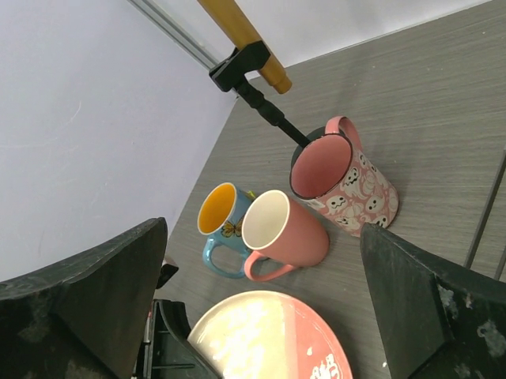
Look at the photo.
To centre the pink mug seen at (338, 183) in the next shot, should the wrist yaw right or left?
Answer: right
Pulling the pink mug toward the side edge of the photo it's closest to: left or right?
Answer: right
